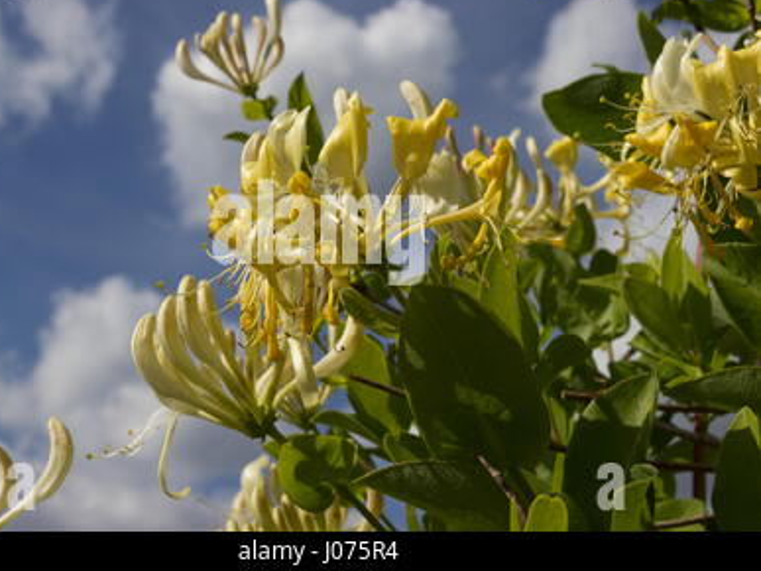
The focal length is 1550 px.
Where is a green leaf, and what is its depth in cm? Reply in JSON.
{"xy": [468, 380], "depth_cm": 35.3}
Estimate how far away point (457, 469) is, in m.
0.358
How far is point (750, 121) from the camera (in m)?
0.392
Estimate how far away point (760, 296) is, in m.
0.433
